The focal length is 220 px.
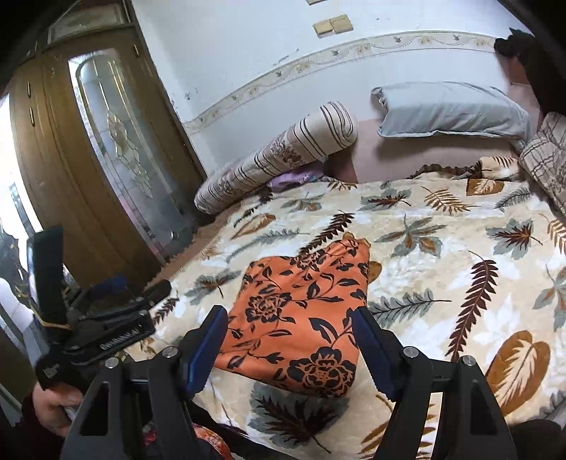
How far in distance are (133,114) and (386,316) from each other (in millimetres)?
1405

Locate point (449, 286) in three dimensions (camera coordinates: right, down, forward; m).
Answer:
(0.269, 0.061, 0.279)

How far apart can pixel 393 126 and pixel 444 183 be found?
0.23 meters

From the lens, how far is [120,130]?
0.75 meters

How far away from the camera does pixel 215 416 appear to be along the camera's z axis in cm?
26.1

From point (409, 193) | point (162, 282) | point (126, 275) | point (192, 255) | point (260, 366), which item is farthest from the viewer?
point (126, 275)

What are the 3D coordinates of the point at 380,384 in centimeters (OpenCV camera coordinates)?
(3.9, 5.6, 7.0)

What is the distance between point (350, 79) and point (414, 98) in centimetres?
39.0

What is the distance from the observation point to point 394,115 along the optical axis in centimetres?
49.4

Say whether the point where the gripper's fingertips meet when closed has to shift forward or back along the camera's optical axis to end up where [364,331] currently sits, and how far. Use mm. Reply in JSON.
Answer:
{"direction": "back", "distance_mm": 31}

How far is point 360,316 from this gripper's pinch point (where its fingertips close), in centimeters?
4.5

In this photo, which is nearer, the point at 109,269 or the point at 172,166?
the point at 109,269

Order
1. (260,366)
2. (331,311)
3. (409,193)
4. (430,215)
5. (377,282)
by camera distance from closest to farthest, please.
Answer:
1. (260,366)
2. (331,311)
3. (377,282)
4. (430,215)
5. (409,193)

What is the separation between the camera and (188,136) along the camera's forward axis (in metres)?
1.12

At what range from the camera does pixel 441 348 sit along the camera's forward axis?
208 millimetres

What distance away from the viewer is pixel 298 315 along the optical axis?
0.29 m

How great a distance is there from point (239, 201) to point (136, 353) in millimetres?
715

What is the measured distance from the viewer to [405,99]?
18.73 inches

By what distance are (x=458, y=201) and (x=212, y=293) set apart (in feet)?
2.18

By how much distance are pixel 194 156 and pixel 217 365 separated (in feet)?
4.18

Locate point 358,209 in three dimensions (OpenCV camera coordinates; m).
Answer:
(0.200, -0.108, 0.569)

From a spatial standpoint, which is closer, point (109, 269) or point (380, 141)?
point (380, 141)

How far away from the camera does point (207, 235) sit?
79.7 cm

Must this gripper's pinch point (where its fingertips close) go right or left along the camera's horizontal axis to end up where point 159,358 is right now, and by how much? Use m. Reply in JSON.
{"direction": "left", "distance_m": 0.053}

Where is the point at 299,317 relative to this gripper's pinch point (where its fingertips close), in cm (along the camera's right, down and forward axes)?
(1.6, 5.8, 15.9)

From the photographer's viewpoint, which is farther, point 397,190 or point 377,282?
point 397,190

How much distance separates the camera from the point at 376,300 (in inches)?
12.75
